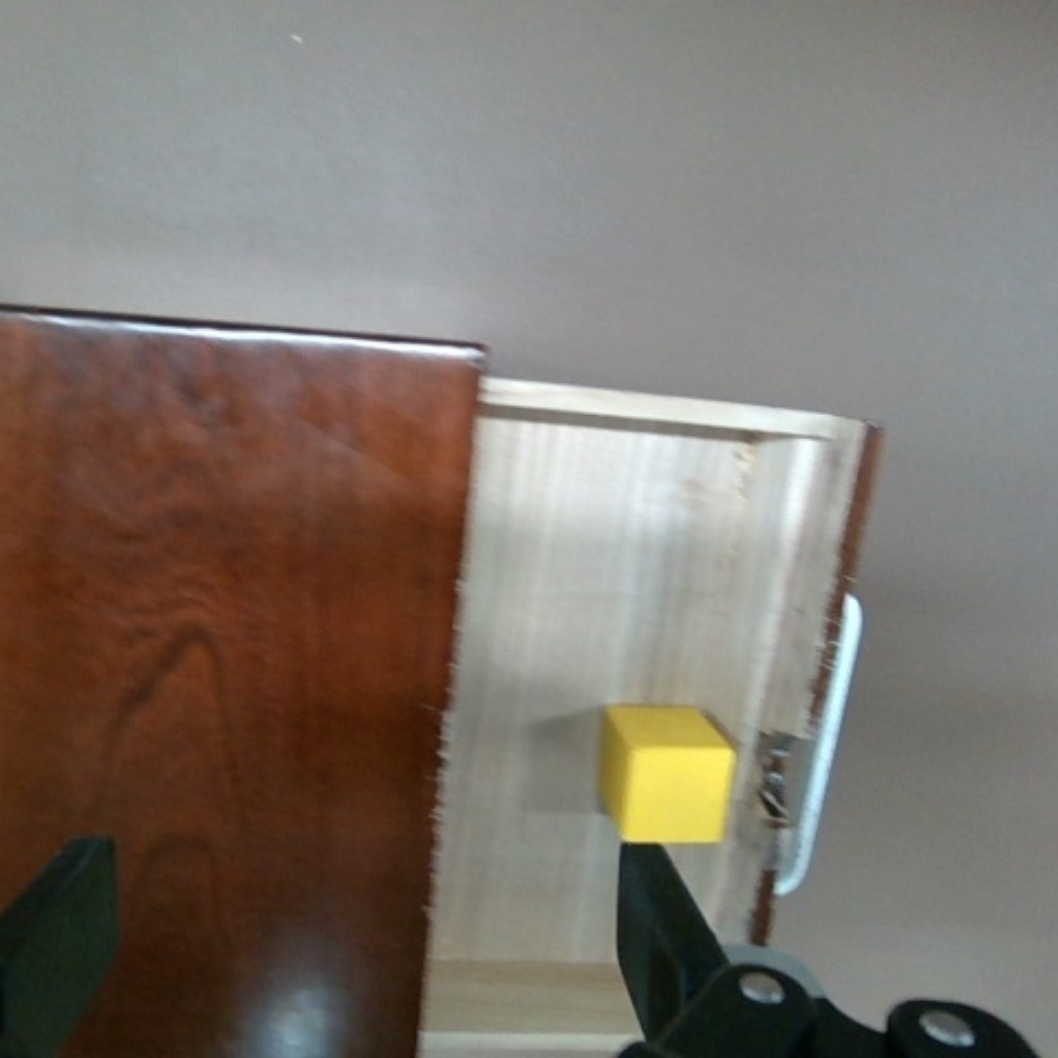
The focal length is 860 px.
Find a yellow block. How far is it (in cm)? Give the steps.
Location: (668, 765)
Endpoints: (603, 772), (733, 779)
Apparent size = sqrt((733 - 603)^2 + (779 - 772)^2) = 130 px
Physical size ≈ 6.1 cm
Distance = focal length * physical size / apparent size = 860 * 6.1 / 130 = 40.4 cm
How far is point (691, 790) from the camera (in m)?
0.400
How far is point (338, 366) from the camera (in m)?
0.303
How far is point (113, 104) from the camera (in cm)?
47.3
